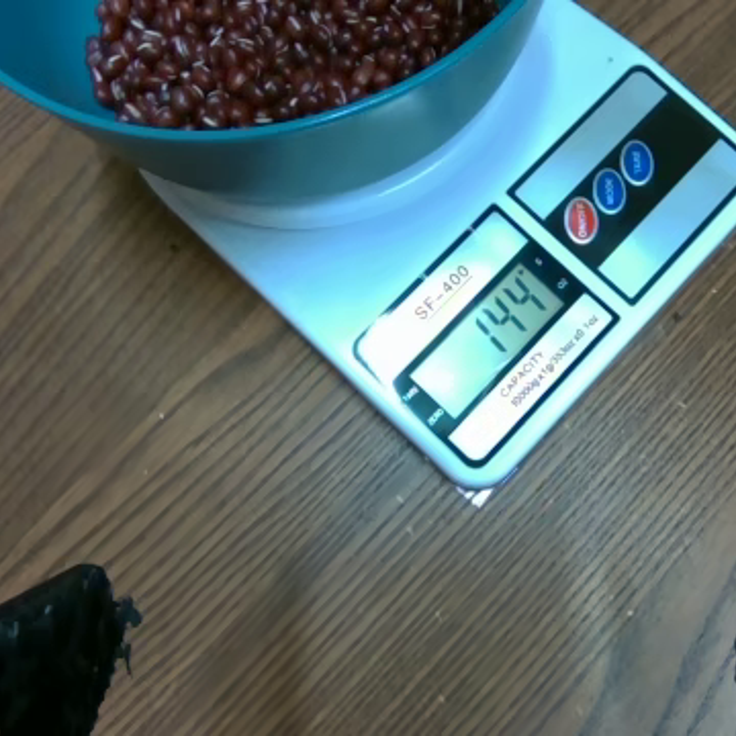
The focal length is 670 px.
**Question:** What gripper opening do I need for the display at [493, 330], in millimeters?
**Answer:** 20 mm

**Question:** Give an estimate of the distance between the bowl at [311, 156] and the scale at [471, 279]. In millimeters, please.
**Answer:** Roughly 75 mm.

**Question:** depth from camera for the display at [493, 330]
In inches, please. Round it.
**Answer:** Roughly 8 in from the viewpoint.

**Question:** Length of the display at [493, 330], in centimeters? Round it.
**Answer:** Approximately 5 cm.

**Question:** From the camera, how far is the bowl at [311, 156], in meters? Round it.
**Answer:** About 0.15 m.

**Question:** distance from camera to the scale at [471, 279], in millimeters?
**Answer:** Looks like 214 mm.

